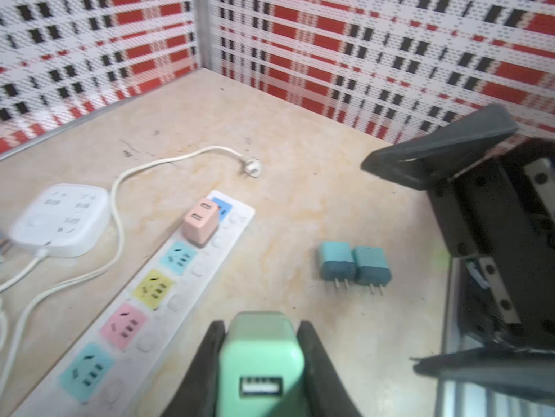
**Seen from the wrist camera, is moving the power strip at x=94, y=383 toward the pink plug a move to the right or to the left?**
right

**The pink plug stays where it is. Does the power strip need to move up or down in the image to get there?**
up

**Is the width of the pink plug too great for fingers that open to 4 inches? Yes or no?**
no

